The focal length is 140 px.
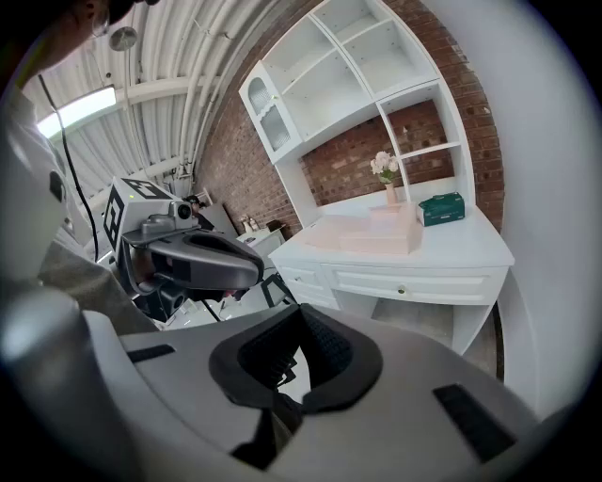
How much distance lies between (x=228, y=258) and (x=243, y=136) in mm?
1831

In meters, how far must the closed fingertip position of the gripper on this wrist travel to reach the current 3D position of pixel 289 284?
0.779

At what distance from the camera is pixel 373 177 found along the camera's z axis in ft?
2.762

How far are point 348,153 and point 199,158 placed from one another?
10.016ft

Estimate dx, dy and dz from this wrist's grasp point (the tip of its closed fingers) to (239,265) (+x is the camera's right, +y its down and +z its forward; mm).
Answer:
(-44, -30, 3)

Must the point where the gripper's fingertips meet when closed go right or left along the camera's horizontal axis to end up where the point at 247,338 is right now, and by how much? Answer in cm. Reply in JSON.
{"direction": "left", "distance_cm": 1.9}

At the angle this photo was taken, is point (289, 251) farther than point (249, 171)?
No

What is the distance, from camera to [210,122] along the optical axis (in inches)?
61.76

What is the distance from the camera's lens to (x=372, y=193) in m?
0.830

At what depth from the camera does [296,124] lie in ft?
2.173

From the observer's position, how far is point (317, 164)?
1042mm

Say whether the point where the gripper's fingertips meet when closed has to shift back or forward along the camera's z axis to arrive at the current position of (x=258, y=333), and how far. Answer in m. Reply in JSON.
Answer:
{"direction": "back", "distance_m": 0.043}

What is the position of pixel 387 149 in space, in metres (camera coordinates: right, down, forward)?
(0.515, -0.530, 0.701)

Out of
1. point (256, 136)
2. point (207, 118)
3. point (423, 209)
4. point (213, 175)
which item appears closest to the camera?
point (423, 209)

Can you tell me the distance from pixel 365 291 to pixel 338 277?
0.381 ft

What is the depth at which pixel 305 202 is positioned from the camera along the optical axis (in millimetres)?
1075

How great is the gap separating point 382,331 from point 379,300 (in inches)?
49.21

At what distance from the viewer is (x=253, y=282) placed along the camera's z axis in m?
0.116

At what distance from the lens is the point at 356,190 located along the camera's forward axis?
968 millimetres

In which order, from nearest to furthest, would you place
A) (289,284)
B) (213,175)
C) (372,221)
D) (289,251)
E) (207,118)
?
(372,221), (289,251), (289,284), (207,118), (213,175)

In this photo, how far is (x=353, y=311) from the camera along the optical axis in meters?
0.735

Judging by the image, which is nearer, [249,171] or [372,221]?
[372,221]

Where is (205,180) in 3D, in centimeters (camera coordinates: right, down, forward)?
(-209.1, -124.2, 263.8)

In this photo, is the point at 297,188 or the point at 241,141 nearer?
the point at 297,188

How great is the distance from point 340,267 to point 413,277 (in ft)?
0.791

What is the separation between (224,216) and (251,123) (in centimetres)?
184.5

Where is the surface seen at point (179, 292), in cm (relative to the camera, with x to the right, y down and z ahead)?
(-13.4, 6.0, 12.2)
